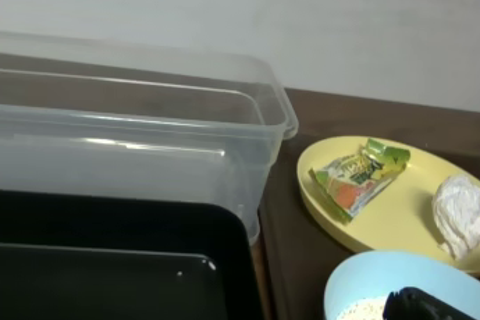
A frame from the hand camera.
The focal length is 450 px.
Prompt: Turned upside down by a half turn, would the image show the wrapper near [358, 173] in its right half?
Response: no

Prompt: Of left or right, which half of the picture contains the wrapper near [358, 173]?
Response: right

